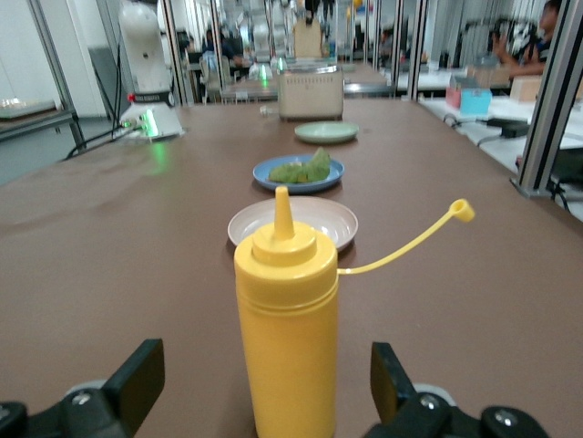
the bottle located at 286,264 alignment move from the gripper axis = 0.7 centimeters to the right, 3.4 centimeters up
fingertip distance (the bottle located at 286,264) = 4.4 centimeters
